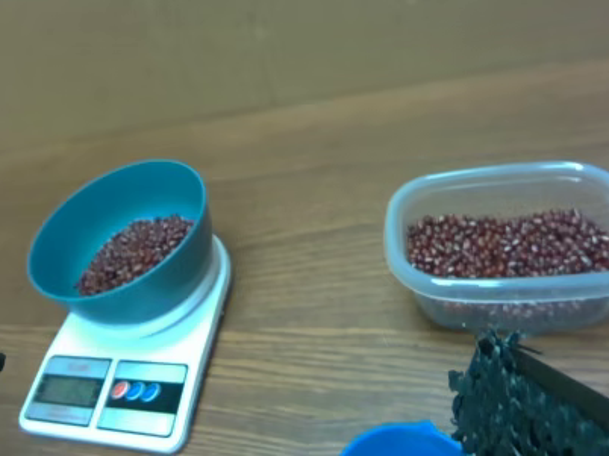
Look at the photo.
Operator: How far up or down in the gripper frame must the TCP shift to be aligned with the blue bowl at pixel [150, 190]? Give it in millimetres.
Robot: Down 144mm.
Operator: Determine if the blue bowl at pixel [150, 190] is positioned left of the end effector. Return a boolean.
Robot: True
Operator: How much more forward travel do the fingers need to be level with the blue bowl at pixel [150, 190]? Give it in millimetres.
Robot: 377mm.
